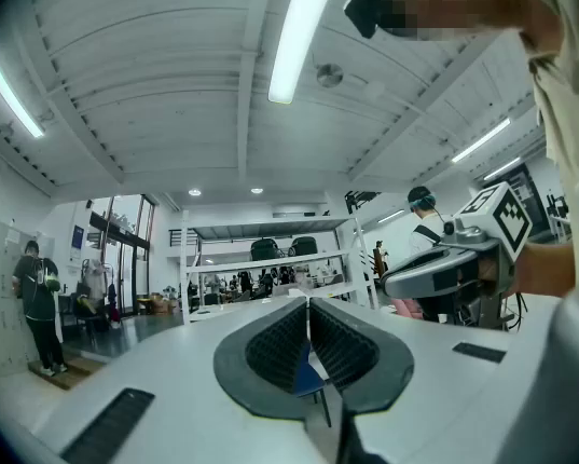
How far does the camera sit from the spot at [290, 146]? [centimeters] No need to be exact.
204 centimeters
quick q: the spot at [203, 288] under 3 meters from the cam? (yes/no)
yes
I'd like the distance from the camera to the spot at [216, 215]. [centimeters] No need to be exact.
723 centimeters
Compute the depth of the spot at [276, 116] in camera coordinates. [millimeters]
1544 millimeters
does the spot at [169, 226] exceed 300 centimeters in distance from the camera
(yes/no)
yes
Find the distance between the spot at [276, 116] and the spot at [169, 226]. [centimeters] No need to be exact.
810 centimeters
